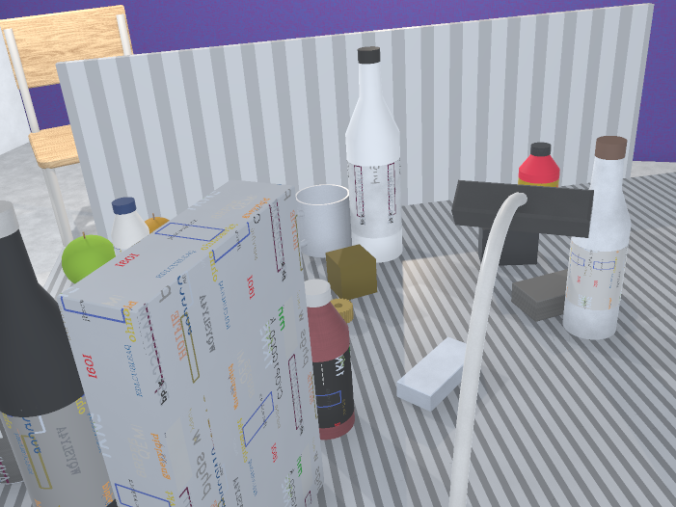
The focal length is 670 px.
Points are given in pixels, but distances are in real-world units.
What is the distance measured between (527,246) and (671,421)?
0.340 metres

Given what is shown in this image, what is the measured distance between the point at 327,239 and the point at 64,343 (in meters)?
0.556

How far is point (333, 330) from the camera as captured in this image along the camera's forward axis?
0.624m

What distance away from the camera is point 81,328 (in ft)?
1.198

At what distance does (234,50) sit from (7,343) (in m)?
0.946

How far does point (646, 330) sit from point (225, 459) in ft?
1.861

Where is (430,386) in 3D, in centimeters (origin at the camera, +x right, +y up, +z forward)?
(9.6, -13.8, 69.9)

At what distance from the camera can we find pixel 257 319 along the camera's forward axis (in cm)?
46.2

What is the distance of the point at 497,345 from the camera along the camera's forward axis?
793mm

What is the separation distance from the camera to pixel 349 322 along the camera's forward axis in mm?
856

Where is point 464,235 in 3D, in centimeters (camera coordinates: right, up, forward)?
(19.8, 2.8, 106.0)

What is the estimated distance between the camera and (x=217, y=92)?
1331 mm

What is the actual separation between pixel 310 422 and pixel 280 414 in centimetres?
6.3

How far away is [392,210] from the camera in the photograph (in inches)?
38.09

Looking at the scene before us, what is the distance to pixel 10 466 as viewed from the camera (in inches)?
24.62

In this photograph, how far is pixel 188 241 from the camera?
41.3cm

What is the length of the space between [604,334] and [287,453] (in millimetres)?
436

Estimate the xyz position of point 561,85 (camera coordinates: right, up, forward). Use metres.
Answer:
(0.473, 0.356, 1.438)
